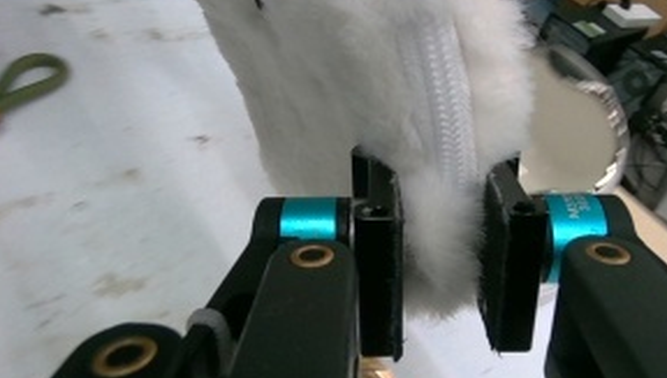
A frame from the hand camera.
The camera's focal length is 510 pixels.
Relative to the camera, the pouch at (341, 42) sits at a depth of 100mm.
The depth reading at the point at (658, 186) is 1530mm.
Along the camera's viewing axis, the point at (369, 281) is 89mm out.
